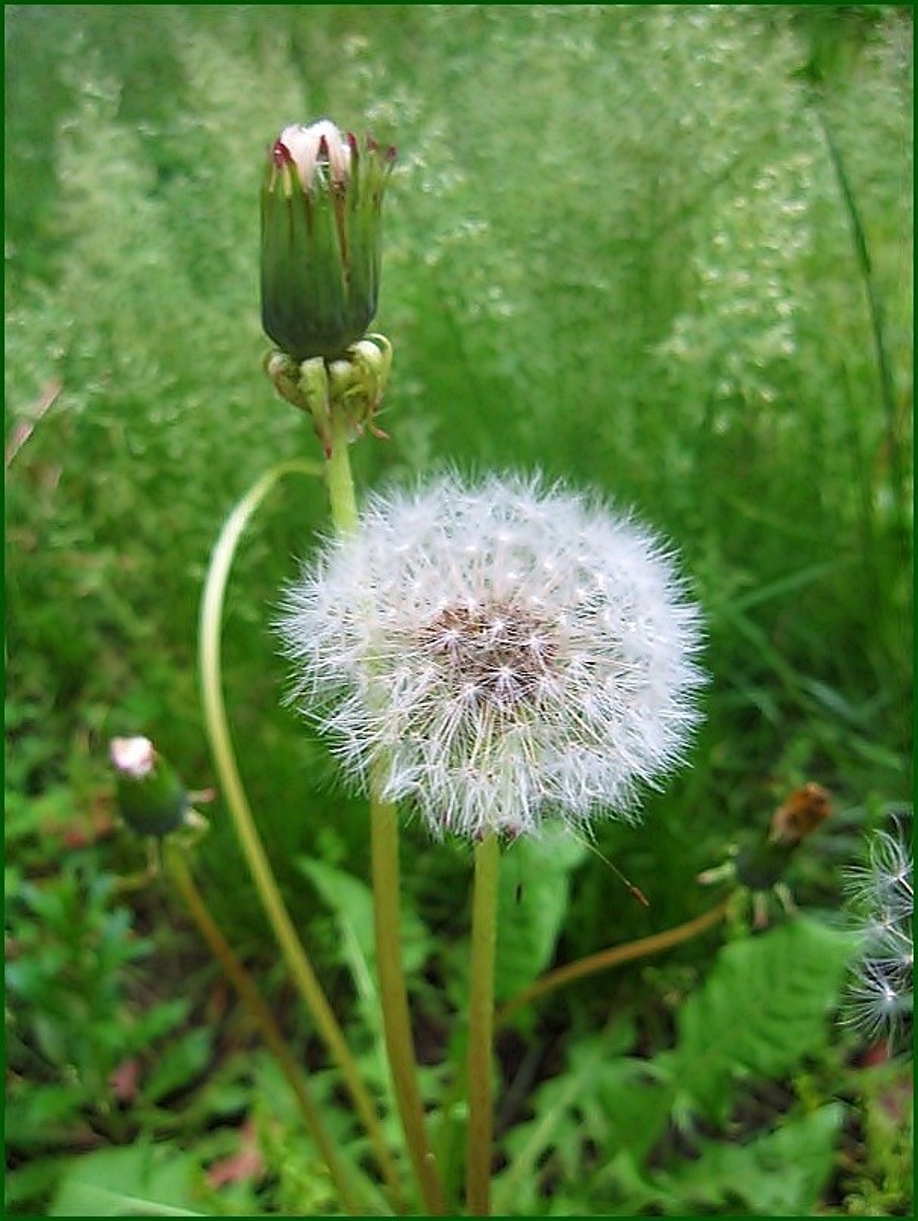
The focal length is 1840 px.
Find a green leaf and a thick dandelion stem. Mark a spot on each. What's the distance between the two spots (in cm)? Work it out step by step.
Green leaf: pixel (758, 1011), depth ≈ 26.7 cm
Thick dandelion stem: pixel (387, 889), depth ≈ 21.1 cm
Difference across the image ≈ 5.8 cm
Depth difference = 26.7 − 21.1 = 5.6 cm
Distance = √(difference across the image² + depth difference²) = √(5.8² + 5.6²) = 8.1 cm
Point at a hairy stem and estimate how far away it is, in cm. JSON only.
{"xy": [249, 826], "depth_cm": 23.0}
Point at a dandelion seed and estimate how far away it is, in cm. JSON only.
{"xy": [497, 653], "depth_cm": 19.7}
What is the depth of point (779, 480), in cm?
33.2
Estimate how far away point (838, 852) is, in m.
0.315
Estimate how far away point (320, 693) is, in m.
0.199
